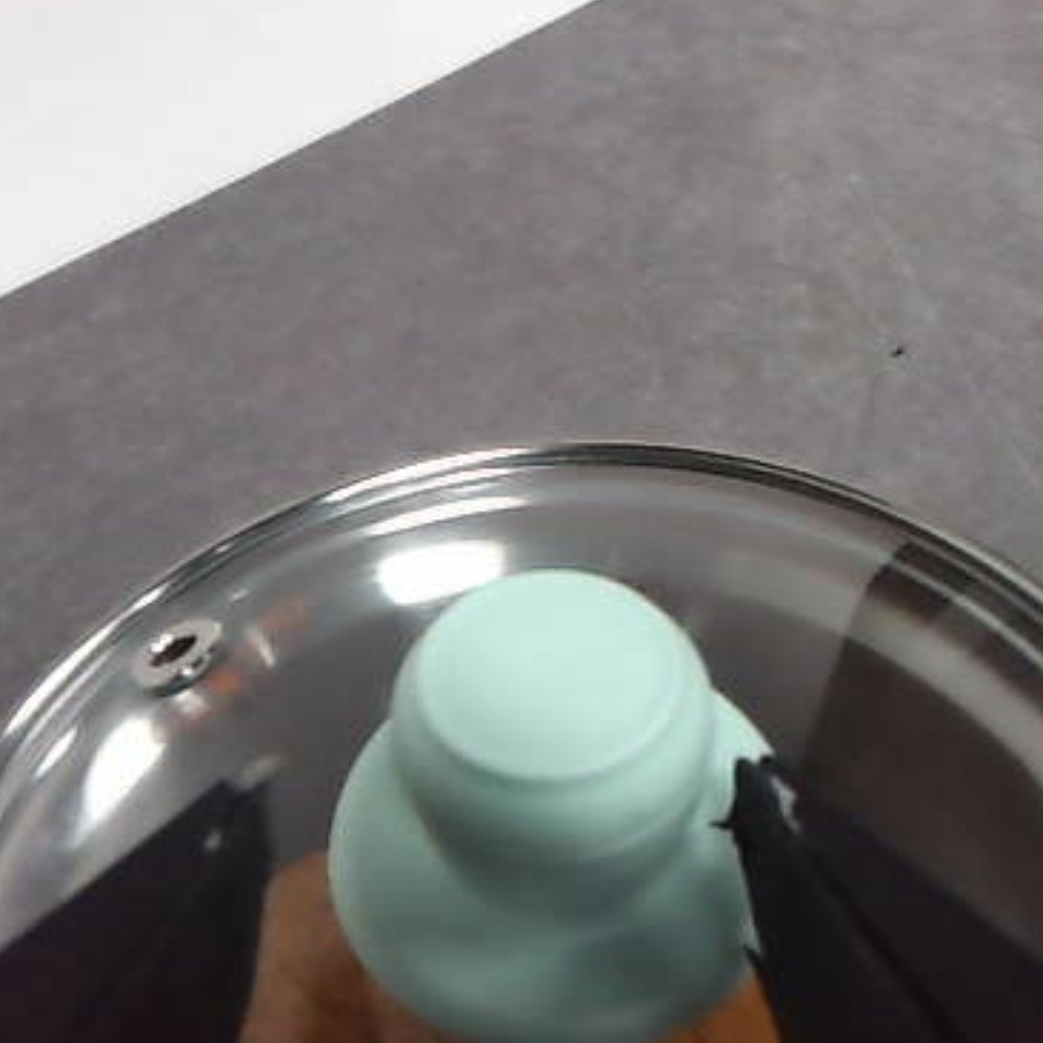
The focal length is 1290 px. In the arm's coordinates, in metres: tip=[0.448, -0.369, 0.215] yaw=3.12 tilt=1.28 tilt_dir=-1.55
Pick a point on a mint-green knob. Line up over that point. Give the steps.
Mint-green knob: pixel (544, 781)
Going straight down, the gripper lands at: (517, 804)
Offset right in the image ≈ 0.003 m
Offset up in the image ≈ -0.004 m
Image right, in the arm's axes = (cos(yaw), sin(yaw)) = (cos(3.12), sin(3.12)) = (-1.000, 0.022)
Image up, in the arm's axes = (-sin(yaw), cos(yaw)) = (-0.022, -1.000)
Move = offset right * image right + offset up * image up = 0.003 * (-1.000, 0.022) + (-0.004) * (-0.022, -1.000) = (-0.003, 0.004) m
Target = tip + move = (0.448, -0.369) + (-0.003, 0.004) = (0.445, -0.365) m
Length of the move = sqrt((-0.003)^2 + 0.004^2) = 0.005 m
Lined up to begin with (within 0.02 m)? 0.005 < 0.02, so yes
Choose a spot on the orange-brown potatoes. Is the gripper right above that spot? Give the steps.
Orange-brown potatoes: pixel (301, 1010)
Going straight down, the gripper lands at: (517, 804)
Offset right in the image ≈ -0.030 m
Offset up in the image ≈ 0.004 m
Image right, in the arm's axes = (cos(yaw), sin(yaw)) = (cos(3.12), sin(3.12)) = (-1.000, 0.022)
Image up, in the arm's axes = (-sin(yaw), cos(yaw)) = (-0.022, -1.000)
Move = offset right * image right + offset up * image up = -0.030 * (-1.000, 0.022) + 0.004 * (-0.022, -1.000) = (0.030, -0.005) m
Target = tip + move = (0.448, -0.369) + (0.030, -0.005) = (0.478, -0.374) m
Length of the move = sqrt(0.030^2 + (-0.005)^2) = 0.030 m
Lined up (within 0.02 m)? 0.030 >= 0.02, so no
